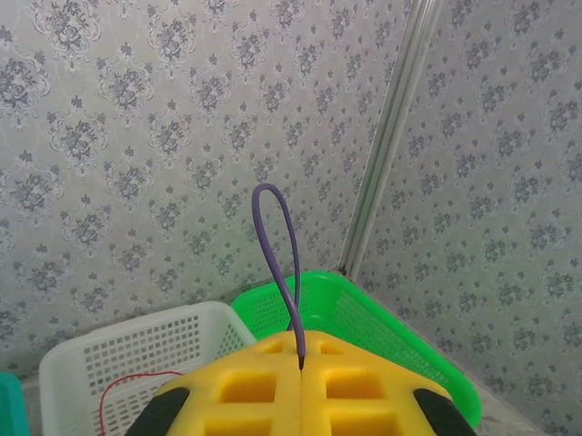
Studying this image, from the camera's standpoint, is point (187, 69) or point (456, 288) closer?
point (187, 69)

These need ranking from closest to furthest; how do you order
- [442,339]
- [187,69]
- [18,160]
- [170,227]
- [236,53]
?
[18,160], [187,69], [236,53], [170,227], [442,339]

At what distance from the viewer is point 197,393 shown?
0.204ft

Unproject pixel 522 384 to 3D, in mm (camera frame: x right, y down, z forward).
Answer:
(435, 319, 676)

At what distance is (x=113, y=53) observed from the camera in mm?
422

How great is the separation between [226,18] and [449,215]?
554 millimetres

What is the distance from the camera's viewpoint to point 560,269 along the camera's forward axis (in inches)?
23.63

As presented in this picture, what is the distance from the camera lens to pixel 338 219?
868 millimetres

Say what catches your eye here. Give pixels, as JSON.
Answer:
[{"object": "dark cable", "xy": [266, 187]}]

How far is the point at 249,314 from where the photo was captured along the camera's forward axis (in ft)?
2.102

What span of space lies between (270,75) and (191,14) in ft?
0.497

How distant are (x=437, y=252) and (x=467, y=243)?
7.2 centimetres

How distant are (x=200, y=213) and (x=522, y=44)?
610mm

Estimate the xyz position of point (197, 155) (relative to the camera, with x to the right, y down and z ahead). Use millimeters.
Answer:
(-152, -98, 555)

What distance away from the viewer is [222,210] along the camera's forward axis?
0.634 meters

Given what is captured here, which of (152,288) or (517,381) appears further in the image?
(517,381)

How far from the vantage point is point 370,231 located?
2.973 ft

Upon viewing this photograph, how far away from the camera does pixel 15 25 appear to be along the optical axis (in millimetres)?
360
